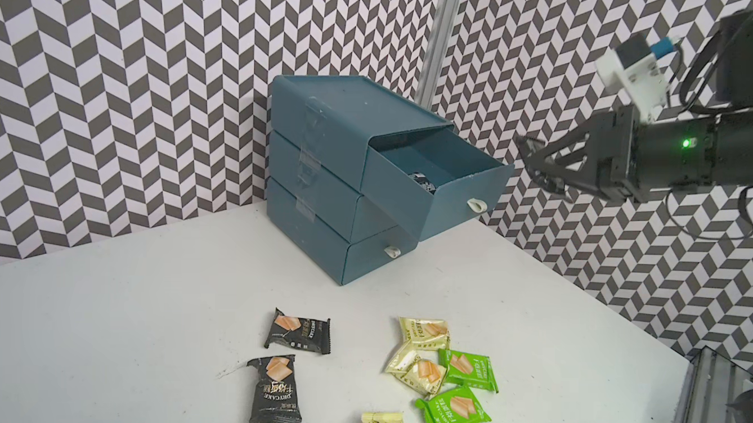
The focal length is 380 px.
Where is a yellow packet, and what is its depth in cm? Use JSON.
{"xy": [425, 333], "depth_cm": 52.9}
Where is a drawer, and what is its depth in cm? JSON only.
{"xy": [346, 211], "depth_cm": 51.6}
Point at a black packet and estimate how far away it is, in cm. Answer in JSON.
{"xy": [274, 408], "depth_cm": 39.4}
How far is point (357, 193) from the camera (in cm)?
49.7
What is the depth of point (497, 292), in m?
0.660
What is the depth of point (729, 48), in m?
0.279
